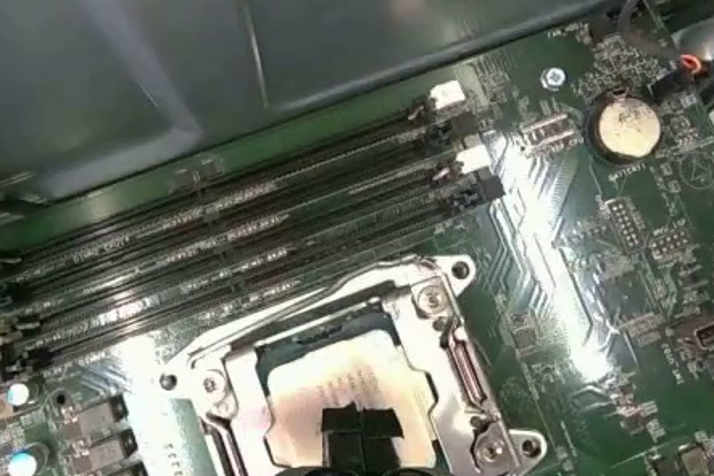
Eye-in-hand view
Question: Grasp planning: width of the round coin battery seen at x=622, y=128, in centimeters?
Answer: ~2.3 cm.

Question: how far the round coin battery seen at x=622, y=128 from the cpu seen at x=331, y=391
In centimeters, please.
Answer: ~12.2 cm.

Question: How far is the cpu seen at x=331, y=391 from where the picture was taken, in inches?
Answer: ~7.3 in.

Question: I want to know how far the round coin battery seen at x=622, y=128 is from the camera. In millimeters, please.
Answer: ~201 mm.

